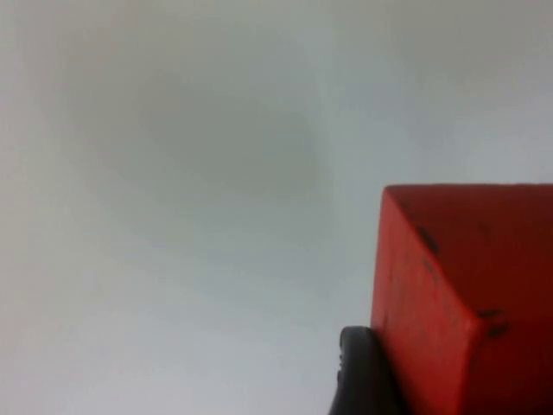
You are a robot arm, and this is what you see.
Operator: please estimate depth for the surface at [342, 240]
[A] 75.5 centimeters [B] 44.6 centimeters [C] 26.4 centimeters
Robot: [C]
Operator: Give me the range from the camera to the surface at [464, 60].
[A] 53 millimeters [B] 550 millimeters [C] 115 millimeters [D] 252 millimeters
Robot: [D]
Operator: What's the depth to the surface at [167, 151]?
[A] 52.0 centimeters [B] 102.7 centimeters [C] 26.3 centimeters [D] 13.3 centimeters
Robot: [C]
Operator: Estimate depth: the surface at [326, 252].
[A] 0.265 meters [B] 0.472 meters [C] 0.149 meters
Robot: [A]
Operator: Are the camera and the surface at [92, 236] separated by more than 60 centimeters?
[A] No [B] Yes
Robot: [A]
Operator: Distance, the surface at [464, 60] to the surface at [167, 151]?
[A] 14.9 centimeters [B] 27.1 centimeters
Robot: [A]
